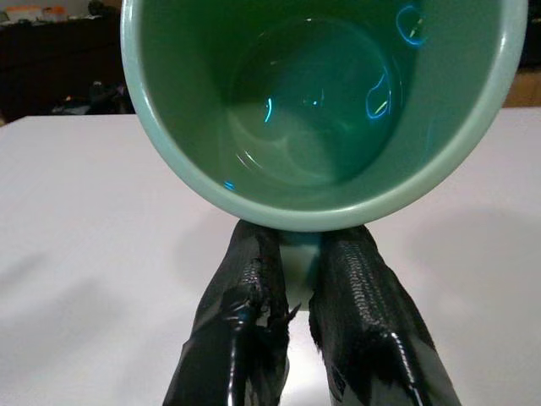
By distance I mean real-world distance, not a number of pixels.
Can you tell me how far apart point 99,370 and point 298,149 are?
19.6cm

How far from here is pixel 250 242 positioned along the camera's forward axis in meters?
0.07

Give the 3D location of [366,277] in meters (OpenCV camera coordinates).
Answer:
(0.018, 0.015, 0.064)

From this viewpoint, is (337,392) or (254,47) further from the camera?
(254,47)

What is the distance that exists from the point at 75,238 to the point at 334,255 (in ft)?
1.12

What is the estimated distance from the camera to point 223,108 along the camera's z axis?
0.13 meters

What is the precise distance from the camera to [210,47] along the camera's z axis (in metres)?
0.11

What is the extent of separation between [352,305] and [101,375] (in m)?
0.22

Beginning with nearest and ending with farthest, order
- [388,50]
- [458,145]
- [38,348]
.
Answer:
[458,145] → [388,50] → [38,348]

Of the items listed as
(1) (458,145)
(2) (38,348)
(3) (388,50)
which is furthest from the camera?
(2) (38,348)

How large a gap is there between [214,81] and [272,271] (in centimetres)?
8.0

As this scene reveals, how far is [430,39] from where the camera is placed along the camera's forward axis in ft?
0.30

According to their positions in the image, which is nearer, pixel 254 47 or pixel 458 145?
pixel 458 145

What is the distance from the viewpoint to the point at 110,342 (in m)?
0.23

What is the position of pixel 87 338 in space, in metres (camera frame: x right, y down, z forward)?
(-0.128, 0.098, 0.239)

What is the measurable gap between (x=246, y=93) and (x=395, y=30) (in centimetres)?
5.6

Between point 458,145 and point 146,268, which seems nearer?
point 458,145

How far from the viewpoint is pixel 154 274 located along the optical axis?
0.28 metres

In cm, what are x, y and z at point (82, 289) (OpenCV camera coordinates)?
(-15.4, 7.4, 27.9)

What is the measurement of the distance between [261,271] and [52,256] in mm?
328

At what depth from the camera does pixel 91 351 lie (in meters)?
0.23

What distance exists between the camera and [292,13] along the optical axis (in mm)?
125

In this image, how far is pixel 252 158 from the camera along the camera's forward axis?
0.429ft
